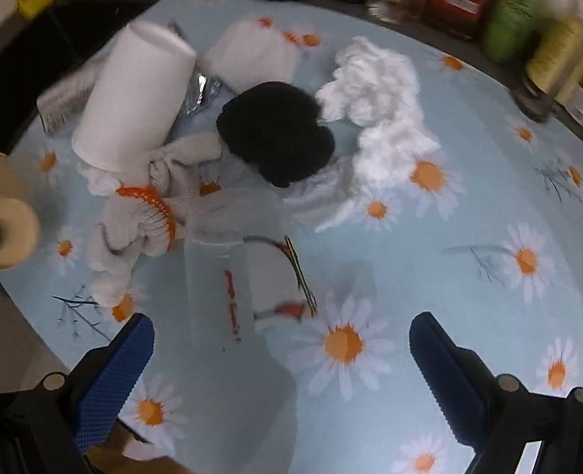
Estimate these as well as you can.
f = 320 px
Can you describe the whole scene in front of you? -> A table covered in a light blue daisy pattern has a jumble of items toward its upper left, including a clear cup, a crumpled black item, crumpled white pieces and a pale cylinder. The right side of the table is mostly clear, apart from some bottle-like items near the top corner. My two dark blue gripper fingers reach in from the lower left and right.
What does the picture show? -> It shows a cluttered table with a light blue daisy-print covering, holding a clear cup, crumpled white material and other small items, with two dark blue gripper fingers at the bottom edges.
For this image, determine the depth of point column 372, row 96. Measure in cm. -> 20.0cm
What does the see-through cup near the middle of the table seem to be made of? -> Clear plastic or glass
